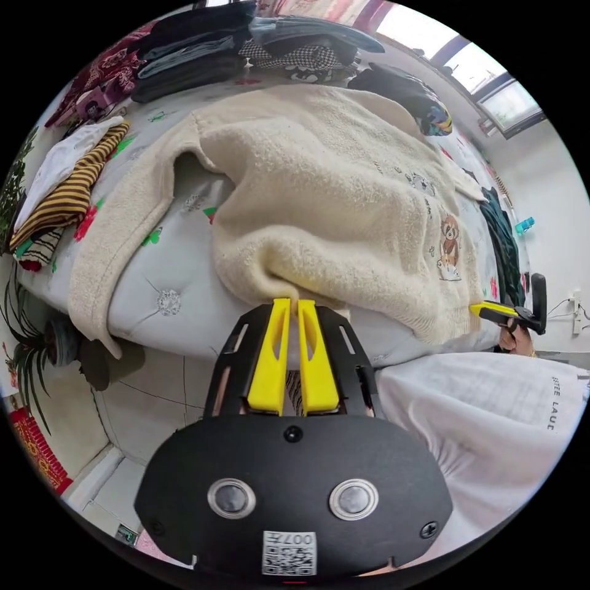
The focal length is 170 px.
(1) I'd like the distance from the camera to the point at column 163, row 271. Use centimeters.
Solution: 18.8 cm
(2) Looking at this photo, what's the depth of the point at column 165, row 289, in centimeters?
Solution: 18.7 cm
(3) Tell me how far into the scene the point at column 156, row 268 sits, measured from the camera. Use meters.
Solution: 0.186 m
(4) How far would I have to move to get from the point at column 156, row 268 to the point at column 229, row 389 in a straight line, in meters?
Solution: 0.220 m
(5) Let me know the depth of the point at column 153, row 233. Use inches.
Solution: 7.4 in
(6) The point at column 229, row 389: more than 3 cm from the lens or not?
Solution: yes
